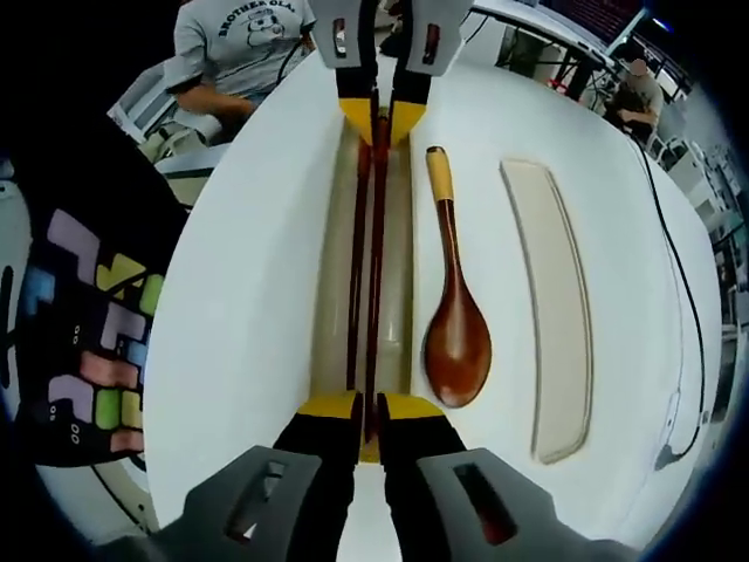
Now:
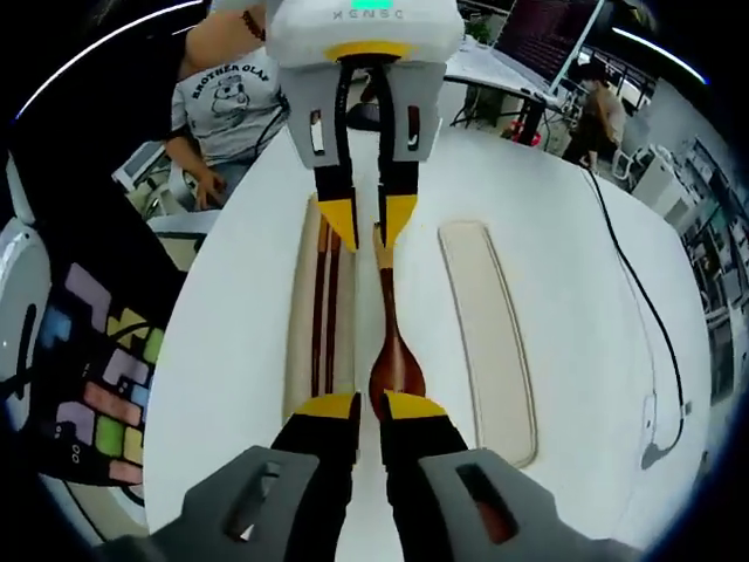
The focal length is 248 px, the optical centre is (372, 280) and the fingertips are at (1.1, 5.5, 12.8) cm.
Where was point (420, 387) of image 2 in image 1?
[484, 349]
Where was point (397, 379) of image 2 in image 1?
[456, 340]
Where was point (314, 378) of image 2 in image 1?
[351, 336]
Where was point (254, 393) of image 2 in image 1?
[271, 355]
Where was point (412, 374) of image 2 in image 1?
[475, 332]
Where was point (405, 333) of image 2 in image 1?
[468, 279]
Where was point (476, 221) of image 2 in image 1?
[539, 164]
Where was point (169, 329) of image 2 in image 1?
[169, 275]
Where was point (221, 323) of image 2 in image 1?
[229, 266]
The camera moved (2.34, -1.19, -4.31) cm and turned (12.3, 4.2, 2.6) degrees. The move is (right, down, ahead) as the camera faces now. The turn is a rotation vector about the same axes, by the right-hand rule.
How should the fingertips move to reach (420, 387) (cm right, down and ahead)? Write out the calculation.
Match in image 1: (484, 349)
Lens distortion: too large to triangulate
Depth ≈ 16.2 cm
Right of the camera ≈ 3.4 cm
Down from the camera ≈ 7.6 cm
From the fingertips = (right, down, depth) - fingertips = (3.4, 7.6, 16.2) - (1.1, 5.5, 12.8) = (2.3, 2.1, 3.4) cm
If I closed now, would that point be between the fingertips? no
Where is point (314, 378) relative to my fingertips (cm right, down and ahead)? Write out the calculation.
Match in image 1: (351, 336)
Lens distortion: too large to triangulate
Depth ≈ 17.0 cm
Right of the camera ≈ -4.3 cm
Down from the camera ≈ 7.3 cm
From the fingertips = (right, down, depth) - fingertips = (-4.3, 7.3, 17.0) - (1.1, 5.5, 12.8) = (-5.4, 1.8, 4.2) cm
If I closed now, would that point be between the fingertips? no
